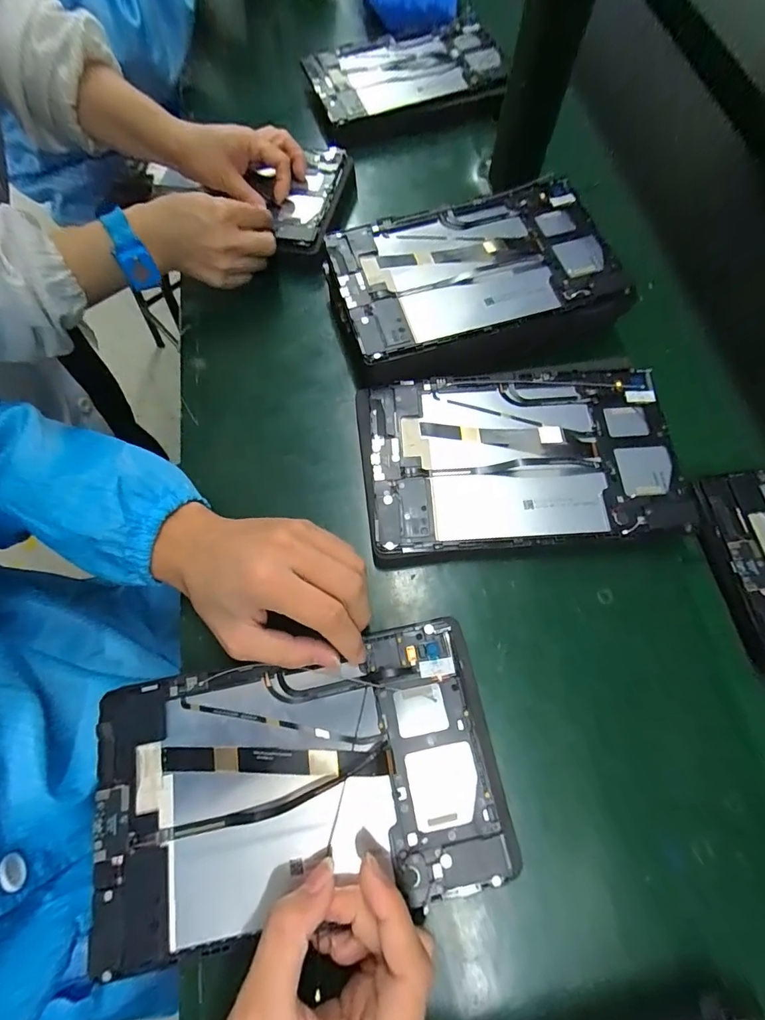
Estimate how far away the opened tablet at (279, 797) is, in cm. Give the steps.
Endpoints: (93, 849), (497, 762)
Actual size ≈ 25.7 cm
Size in the image = √((497 − 93)² + (849 − 762)²) = 413 px
Focal length ≈ 440 px
Depth = focal length × actual size ÷ size in the image = 440 × 25.7 ÷ 413 = 27.4 cm
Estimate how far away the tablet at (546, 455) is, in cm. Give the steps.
Endpoints: (363, 483), (671, 445)
Actual size ≈ 24.7 cm
Size in the image = √((671 − 363)² + (483 − 445)²) = 310 px
Depth = focal length × actual size ÷ size in the image = 440 × 24.7 ÷ 310 = 35.1 cm
